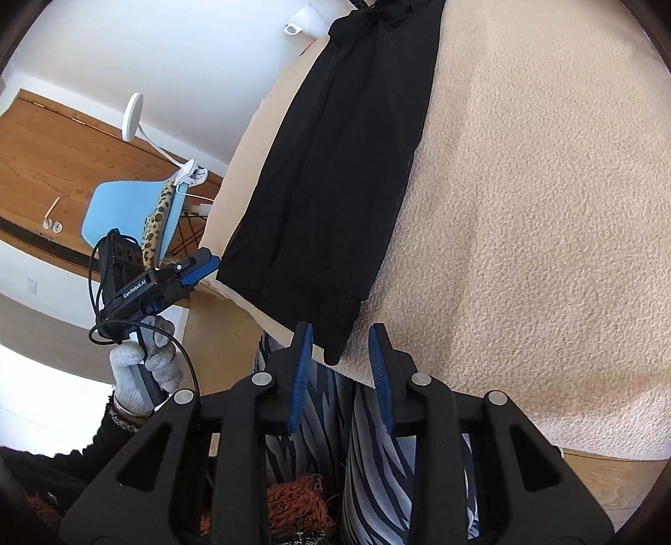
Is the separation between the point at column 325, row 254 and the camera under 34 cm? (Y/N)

Y.

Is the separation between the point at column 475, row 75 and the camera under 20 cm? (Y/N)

Y.

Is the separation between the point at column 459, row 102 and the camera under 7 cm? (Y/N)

N.

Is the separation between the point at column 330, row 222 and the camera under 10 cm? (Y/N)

N.

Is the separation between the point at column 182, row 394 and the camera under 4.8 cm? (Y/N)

N.

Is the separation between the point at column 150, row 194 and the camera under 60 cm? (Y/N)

N.

